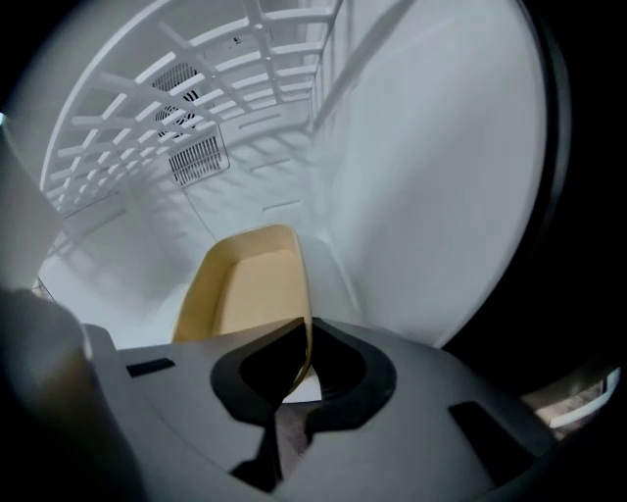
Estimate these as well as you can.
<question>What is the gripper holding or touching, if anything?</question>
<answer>It appears to be gripping the rim of a tan, open container.</answer>
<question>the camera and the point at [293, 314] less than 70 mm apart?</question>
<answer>no</answer>
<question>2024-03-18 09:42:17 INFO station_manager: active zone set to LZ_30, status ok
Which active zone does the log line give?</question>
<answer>The log line gives the active zone as LZ_30.</answer>
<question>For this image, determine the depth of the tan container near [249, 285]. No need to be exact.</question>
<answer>Somewhere near 158 mm.</answer>
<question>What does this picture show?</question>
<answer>A wrist or gripper camera looks into a white, box-like interior with a slotted rack overhead, where black-tipped jaws meet the edge of a tan, open container.</answer>
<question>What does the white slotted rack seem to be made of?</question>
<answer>It seems to be made of plastic or coated wire.</answer>
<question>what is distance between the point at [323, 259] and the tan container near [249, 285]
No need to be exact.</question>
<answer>Approximately 103 mm.</answer>
